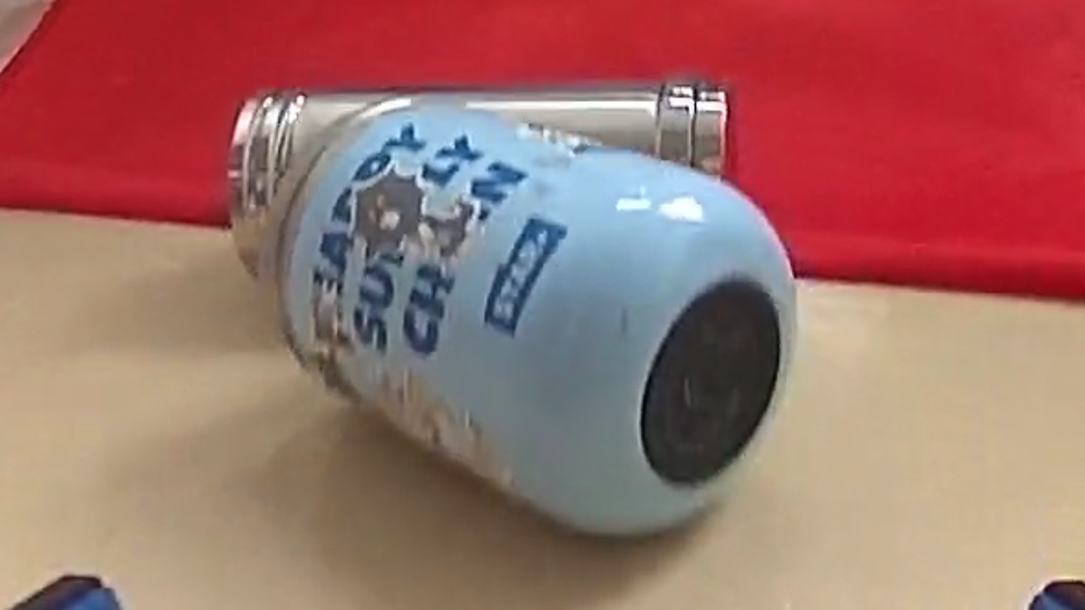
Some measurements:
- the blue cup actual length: 5 inches.
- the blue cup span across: 3 inches.
